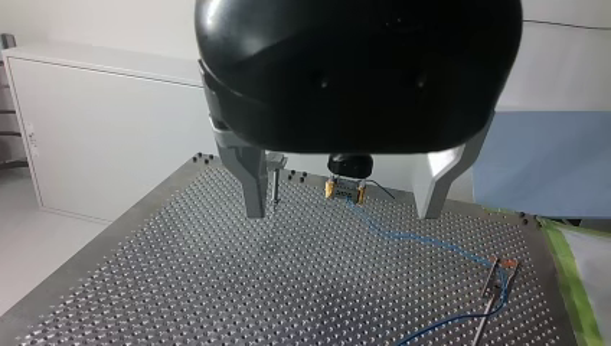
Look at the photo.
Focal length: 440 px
What depth does the camera see the point at (x=82, y=309) at? Measure in centimetres. Leave out the unit.
61.7
Measure how far the point at (x=5, y=289) and the point at (x=337, y=309) are from each other. Measure in centimetres. Leave out the unit.
144.1
The point at (x=337, y=309) is how far from the camera? Measure in centimetres. Leave out the unit.
66.5
For this image, determine the depth of the point at (x=355, y=191). Measure in centimetres. Leave out the unit.
72.4
please estimate depth for the point at (x=320, y=320)
Measure in centimetres. Leave out the unit.
64.0
Check which of the point at (x=91, y=175) and the point at (x=5, y=289) is farther from the camera.
point at (x=91, y=175)
